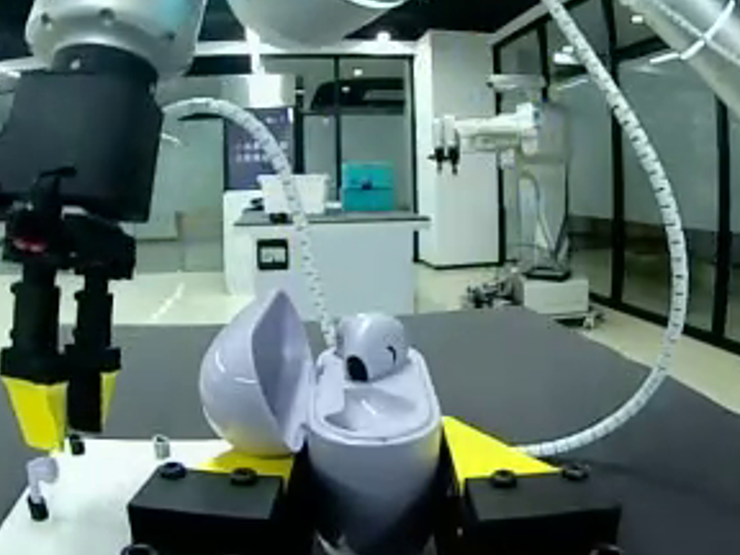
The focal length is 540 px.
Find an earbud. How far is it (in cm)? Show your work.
Pixel: (373, 345)
Edges: (337, 348), (407, 348)
Size in the image = 407 - 337 = 70 px
Physical size ≈ 1.5 cm
Depth = focal length × physical size / size in the image = 540 × 1.5 / 70 = 11.6 cm
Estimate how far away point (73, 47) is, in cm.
22.2
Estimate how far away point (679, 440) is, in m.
0.316
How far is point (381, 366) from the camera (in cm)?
10.8
